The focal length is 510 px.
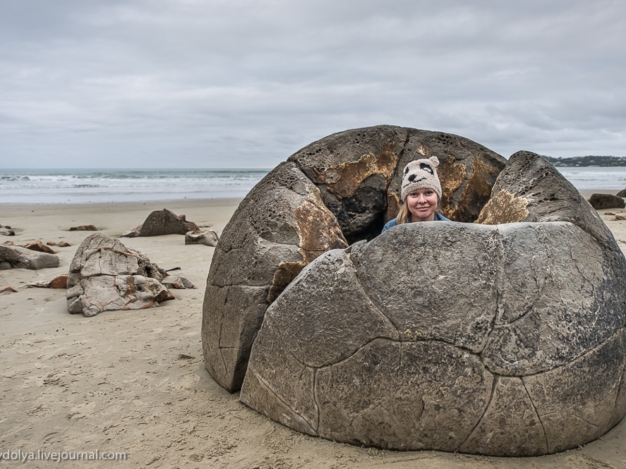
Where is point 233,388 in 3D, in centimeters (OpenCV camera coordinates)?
(-49, 94, 314)

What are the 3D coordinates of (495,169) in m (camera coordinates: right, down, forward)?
(1.45, -0.51, 4.08)

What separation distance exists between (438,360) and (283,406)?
2.84 ft

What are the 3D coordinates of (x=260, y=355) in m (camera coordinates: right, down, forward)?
(-0.29, 0.66, 2.79)

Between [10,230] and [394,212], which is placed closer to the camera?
[394,212]

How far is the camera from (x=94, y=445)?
8.74ft

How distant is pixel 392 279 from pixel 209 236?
683 cm

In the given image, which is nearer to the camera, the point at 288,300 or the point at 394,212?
the point at 288,300

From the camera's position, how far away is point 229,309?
10.3 ft

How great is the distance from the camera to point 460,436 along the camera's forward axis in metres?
2.38

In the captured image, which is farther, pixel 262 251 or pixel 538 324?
pixel 262 251

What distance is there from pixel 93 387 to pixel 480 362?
8.08 ft

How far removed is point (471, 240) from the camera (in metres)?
2.46

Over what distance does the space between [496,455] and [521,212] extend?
4.65 ft

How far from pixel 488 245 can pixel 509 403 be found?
2.37 feet

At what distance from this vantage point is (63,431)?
2.81 m

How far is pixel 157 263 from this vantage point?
23.9 feet

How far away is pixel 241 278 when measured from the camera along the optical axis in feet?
10.3

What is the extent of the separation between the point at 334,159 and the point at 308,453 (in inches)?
81.6

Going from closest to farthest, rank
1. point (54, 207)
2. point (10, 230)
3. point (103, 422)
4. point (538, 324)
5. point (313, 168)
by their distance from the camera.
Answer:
1. point (538, 324)
2. point (103, 422)
3. point (313, 168)
4. point (10, 230)
5. point (54, 207)

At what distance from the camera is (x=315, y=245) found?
10.7 feet

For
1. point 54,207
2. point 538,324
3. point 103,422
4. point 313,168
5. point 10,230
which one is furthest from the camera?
point 54,207

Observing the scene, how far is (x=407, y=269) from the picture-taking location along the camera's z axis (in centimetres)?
245
